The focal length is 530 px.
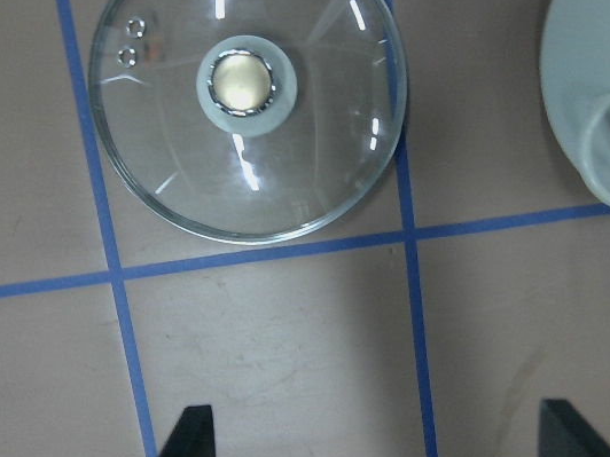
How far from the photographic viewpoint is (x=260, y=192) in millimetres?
424

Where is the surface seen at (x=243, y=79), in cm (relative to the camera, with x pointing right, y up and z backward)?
(-4.0, 9.7, -34.7)

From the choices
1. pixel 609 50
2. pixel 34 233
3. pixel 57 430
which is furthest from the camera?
pixel 57 430

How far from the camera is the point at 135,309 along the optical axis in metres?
0.442

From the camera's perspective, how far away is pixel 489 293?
436 millimetres

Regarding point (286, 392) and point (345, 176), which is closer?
point (345, 176)

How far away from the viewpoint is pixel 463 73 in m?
0.406

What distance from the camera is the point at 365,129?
0.414 m

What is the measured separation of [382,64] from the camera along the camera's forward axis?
0.405 meters

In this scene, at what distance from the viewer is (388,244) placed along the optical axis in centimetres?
43.0

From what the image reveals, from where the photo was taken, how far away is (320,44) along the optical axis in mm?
403

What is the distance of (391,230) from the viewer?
42.8 centimetres

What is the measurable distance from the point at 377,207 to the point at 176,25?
0.682 ft

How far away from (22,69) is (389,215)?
11.93 inches

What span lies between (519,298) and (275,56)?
27.7 centimetres

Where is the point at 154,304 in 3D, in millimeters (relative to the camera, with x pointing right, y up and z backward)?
(-123, -62, -441)

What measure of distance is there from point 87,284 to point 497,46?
1.232 ft

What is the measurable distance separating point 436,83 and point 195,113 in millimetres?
188

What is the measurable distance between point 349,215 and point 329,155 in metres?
0.051

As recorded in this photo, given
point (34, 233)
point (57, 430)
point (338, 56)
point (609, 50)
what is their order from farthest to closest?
1. point (57, 430)
2. point (34, 233)
3. point (338, 56)
4. point (609, 50)

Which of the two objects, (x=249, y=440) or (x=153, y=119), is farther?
(x=249, y=440)

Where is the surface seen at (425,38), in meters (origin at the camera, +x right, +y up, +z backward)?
(0.093, 0.146, -0.401)

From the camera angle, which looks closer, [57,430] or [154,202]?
[154,202]
